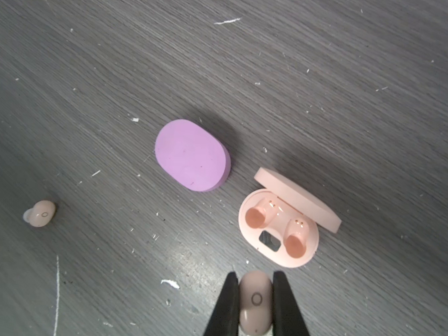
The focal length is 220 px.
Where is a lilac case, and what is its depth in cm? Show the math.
Position in the image: (193, 155)
Edges: (160, 132), (224, 180)
Apparent size = √((224 - 160)² + (180 - 132)²) = 80 px
Real size ≈ 6.1 cm
Depth = focal length · real size / apparent size = 220 · 6.1 / 80 = 16.8 cm
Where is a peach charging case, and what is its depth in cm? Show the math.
Position in the image: (282, 210)
Edges: (247, 196), (318, 245)
Apparent size = √((318 - 247)² + (245 - 196)²) = 86 px
Real size ≈ 5.8 cm
Depth = focal length · real size / apparent size = 220 · 5.8 / 86 = 14.8 cm
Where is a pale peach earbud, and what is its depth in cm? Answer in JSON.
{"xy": [39, 214], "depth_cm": 19.3}
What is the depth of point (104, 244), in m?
0.195
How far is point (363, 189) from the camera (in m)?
0.170
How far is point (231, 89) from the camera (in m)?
0.193
